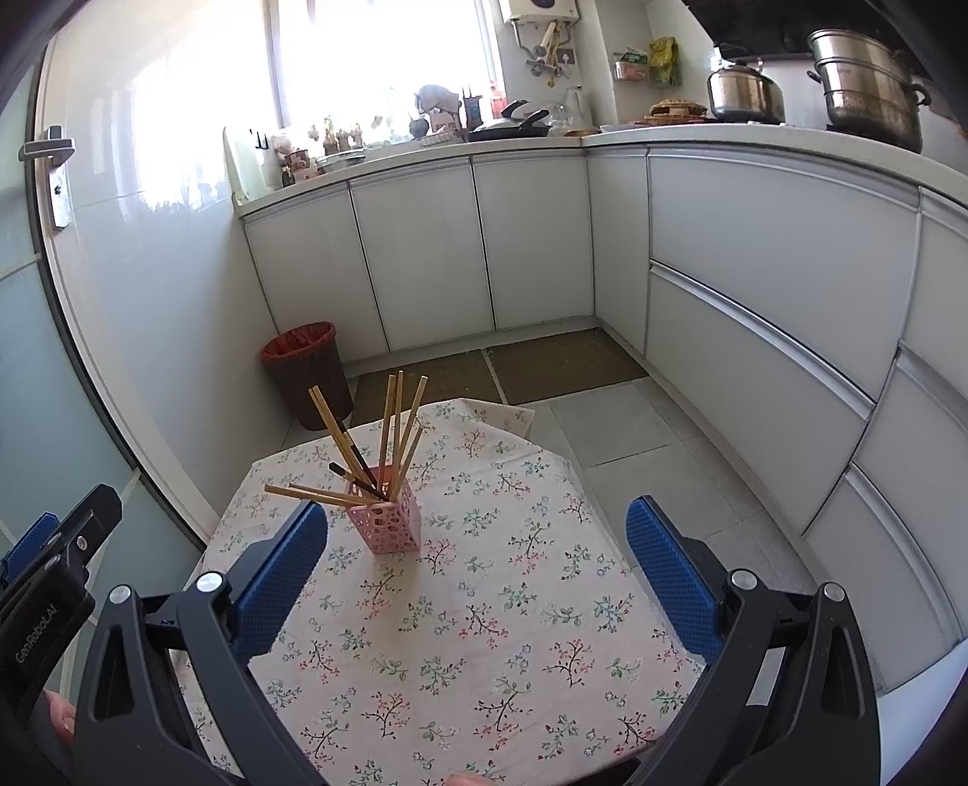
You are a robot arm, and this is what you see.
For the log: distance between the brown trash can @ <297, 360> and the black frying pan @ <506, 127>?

106.7 centimetres

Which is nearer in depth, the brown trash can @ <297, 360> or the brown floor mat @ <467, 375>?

The brown trash can

